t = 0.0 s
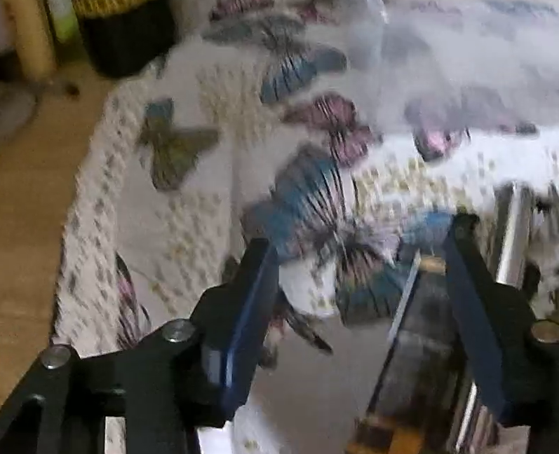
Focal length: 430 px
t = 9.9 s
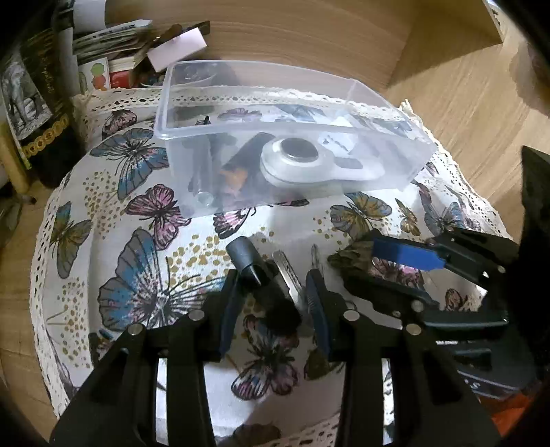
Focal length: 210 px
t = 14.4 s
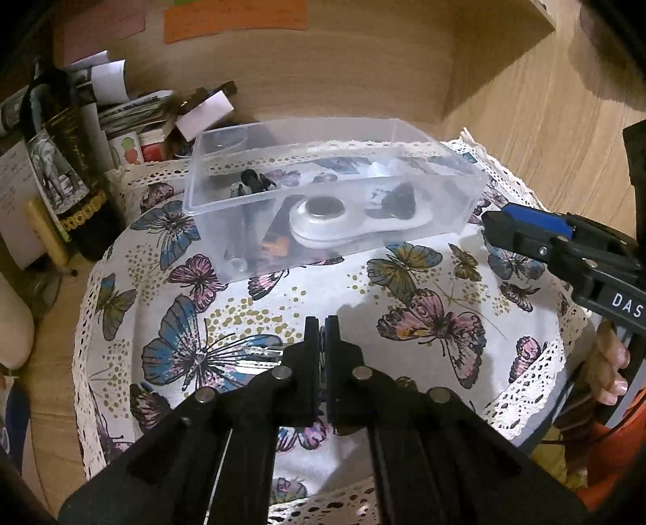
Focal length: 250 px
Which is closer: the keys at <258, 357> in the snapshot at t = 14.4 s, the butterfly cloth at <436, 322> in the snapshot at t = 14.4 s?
keys
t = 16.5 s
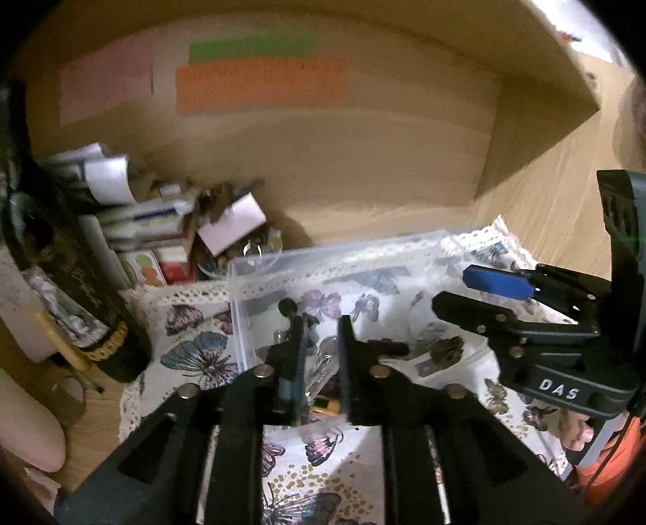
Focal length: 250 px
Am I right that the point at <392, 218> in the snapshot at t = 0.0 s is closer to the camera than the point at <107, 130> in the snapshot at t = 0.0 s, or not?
Yep.
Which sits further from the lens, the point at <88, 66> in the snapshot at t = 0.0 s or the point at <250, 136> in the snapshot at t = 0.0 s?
point at <88, 66> in the snapshot at t = 0.0 s
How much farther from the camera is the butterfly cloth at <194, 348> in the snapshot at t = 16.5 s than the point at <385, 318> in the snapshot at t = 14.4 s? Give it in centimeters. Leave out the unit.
3.9
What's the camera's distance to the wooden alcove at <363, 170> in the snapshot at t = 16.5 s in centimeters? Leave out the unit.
34.2
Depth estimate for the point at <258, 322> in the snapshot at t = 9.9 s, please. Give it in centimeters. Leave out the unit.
11.4
